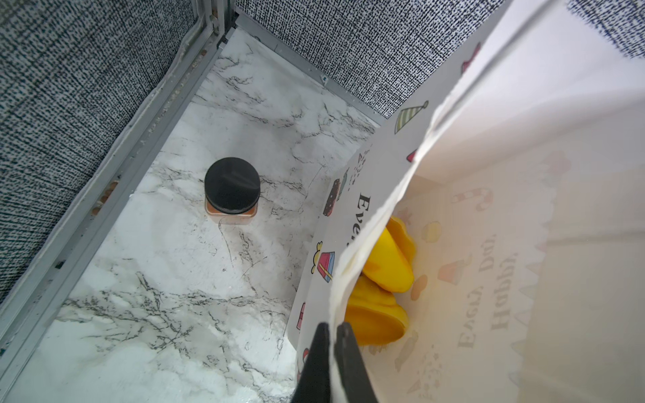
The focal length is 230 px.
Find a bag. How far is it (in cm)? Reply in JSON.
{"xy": [541, 106], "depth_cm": 11.4}
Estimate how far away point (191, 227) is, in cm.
25.5
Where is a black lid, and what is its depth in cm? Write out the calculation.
Position in the image: (231, 181)
Opposite edges: (232, 157), (232, 214)
Size in pixels = 214 - 157 = 57 px
Physical size ≈ 4.3 cm
Depth = focal length × physical size / size in pixels = 230 × 4.3 / 57 = 17.4 cm
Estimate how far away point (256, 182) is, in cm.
18.9
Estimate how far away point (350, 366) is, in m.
0.07
